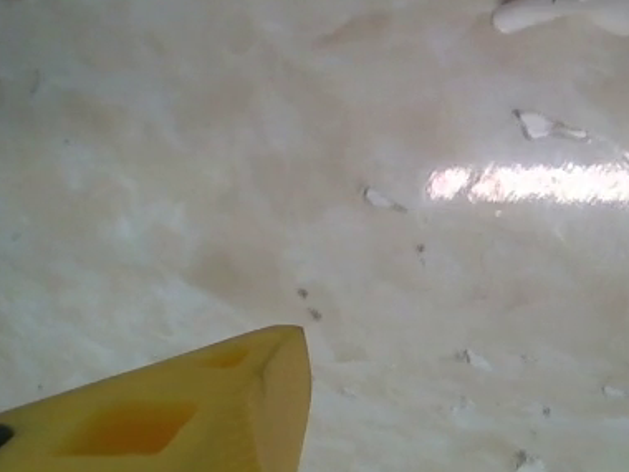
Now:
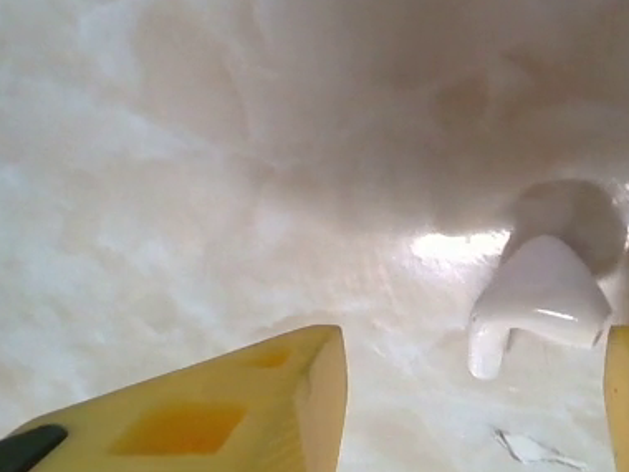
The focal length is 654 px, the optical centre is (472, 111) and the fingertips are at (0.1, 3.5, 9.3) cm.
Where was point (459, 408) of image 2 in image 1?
[483, 91]
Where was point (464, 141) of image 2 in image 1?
out of view
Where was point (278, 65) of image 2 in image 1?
out of view
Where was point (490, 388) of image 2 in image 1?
[513, 68]
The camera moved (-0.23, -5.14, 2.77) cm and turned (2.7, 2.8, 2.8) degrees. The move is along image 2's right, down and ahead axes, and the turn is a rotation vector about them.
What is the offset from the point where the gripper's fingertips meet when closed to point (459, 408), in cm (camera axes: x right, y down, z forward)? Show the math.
Match in image 1: (483, 91)
Lens distortion: small
Without the rotation = (483, 91) rotated by (-2.7, -2.8, -2.8) degrees = (451, 122)
Disparity in y = 122 - 408 = -286 px
Pixels from centre = 122 - 111 = 11 px
Depth = (focal length * move down - pixels from centre * move ahead) / disparity = (654 * (-5.14) - 11 * 2.77) / (-286) = (-3361.56 - 30.47) / (-286) = -3392.03 / (-286) = 11.9 cm
Right of the camera = (x - centre x) * depth / focal length = (459 - 472) * 11.9 / 654 = -0.2 cm
Down from the camera = (y - centre y) * depth / focal length = (408 - 111) * 11.9 / 654 = 5.4 cm
From the fingertips = (right, down, depth) - fingertips = (-0.2, 5.4, 11.9) - (0.1, 3.5, 9.3) = (-0.3, 1.9, 2.6) cm
Between the fingers? no
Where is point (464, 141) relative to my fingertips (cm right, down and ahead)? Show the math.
Match in image 1: out of view, so can't triangulate
Depth ≈ 9.6 cm
Right of the camera = (x - centre x) * depth / focal length = (464 - 472) * 9.6 / 654 = -0.1 cm
Down from the camera = (y - centre y) * depth / focal length = (141 - 111) * 9.6 / 654 = 0.4 cm
From the fingertips = (right, down, depth) - fingertips = (-0.1, 0.4, 9.6) - (0.1, 3.5, 9.3) = (-0.2, -3.1, 0.3) cm
Between the fingers? no
